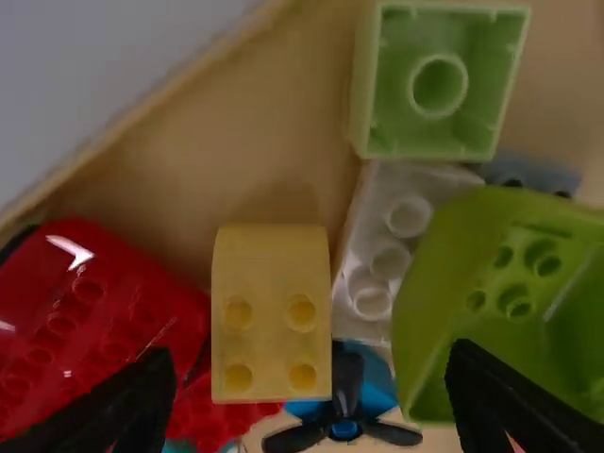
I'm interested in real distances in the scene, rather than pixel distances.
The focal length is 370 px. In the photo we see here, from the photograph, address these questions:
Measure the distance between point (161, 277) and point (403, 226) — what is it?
7.3cm

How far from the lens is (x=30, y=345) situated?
103mm

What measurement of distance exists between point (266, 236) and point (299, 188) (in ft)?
0.066

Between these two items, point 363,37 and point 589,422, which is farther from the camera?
point 363,37

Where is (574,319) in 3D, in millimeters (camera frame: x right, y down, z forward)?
(80, 27, 110)

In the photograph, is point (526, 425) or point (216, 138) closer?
point (526, 425)

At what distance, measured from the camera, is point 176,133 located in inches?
4.24

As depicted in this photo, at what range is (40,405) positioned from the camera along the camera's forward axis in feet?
0.377

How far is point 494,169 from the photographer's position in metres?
0.114

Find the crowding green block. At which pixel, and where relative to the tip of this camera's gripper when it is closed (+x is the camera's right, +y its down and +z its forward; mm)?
(440, 274), offset (35, -22, 5)

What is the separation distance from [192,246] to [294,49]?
2.79 inches

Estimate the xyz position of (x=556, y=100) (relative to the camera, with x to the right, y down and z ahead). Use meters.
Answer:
(0.073, -0.039, 0.108)

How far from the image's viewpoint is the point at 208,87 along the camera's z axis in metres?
0.102

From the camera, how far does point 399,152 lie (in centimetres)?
9.1

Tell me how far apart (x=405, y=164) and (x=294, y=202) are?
3.7 cm

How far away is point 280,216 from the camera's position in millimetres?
122

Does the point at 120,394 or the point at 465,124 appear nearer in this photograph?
the point at 120,394

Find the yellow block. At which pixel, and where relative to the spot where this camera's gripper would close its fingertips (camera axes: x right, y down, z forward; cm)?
(271,336), offset (-1.1, -0.5, 0.6)

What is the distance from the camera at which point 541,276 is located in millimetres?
104
